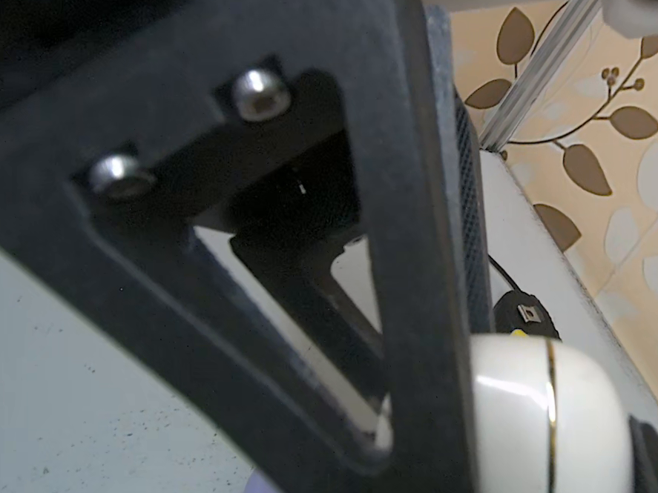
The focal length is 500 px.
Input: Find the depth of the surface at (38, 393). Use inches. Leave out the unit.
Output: 14.0
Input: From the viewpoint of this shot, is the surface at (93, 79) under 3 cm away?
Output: No.
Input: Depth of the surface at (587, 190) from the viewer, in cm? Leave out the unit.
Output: 68.4
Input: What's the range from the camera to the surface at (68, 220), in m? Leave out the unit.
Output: 0.070
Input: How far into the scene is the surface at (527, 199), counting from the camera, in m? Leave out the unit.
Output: 0.758
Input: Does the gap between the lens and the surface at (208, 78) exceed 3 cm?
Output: Yes.
